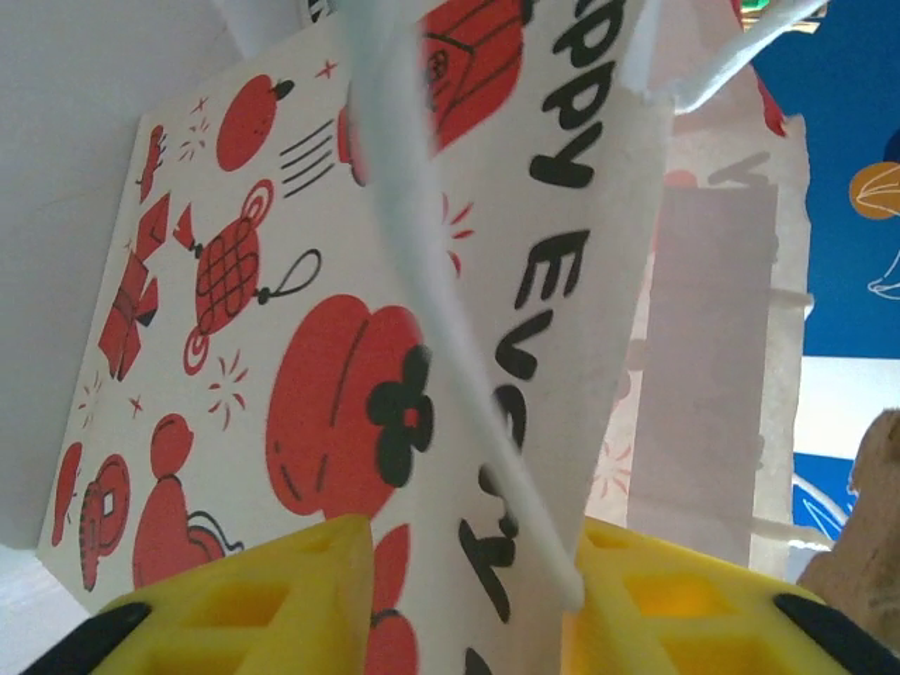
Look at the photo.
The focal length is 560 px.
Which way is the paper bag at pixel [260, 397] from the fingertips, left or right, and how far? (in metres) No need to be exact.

Around 0.05 metres to the left.

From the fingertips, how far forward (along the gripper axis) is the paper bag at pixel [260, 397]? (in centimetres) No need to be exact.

Around 6 centimetres forward.

